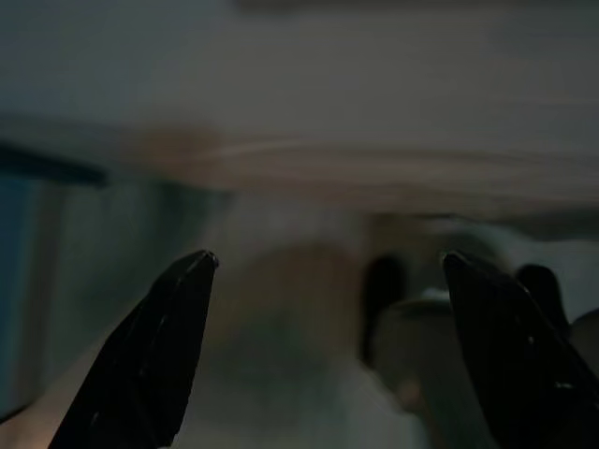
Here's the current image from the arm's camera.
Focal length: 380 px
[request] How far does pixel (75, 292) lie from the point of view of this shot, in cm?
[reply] about 85.8 centimetres
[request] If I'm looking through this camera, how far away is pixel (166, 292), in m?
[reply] about 0.080 metres
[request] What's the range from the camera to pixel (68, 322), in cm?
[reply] about 85.0 centimetres
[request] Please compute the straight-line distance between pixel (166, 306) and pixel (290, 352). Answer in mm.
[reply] about 772 millimetres
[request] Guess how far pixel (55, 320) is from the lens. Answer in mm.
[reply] about 862 millimetres
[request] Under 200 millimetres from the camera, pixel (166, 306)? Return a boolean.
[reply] true
